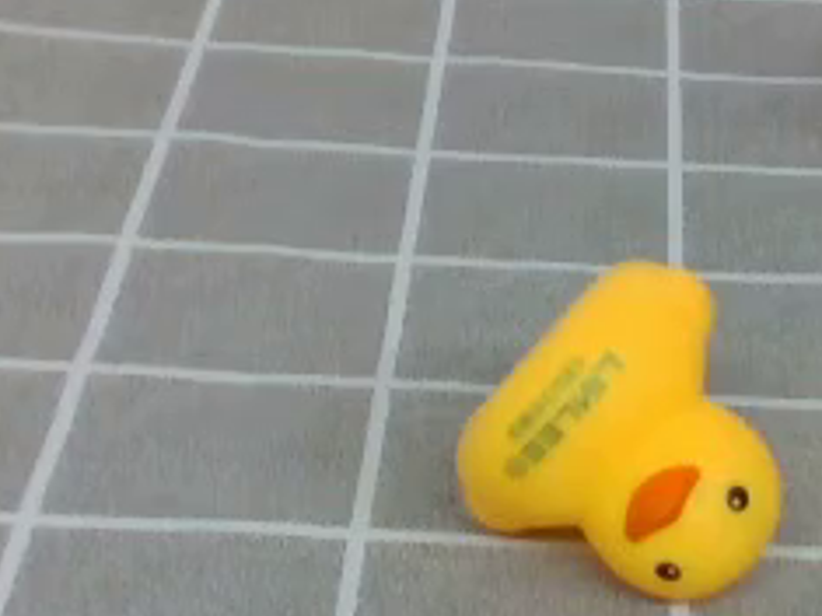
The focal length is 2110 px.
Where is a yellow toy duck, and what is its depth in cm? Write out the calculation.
Position in the image: (603, 439)
Opposite edges: (532, 348), (758, 557)
Apparent size = √((758 − 532)² + (557 − 348)²) = 308 px
Actual size ≈ 4.3 cm
Distance from the camera = focal length × actual size / apparent size = 2110 × 4.3 / 308 = 29.5 cm
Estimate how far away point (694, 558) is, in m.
0.296
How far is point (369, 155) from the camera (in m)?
0.401
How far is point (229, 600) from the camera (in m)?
0.302
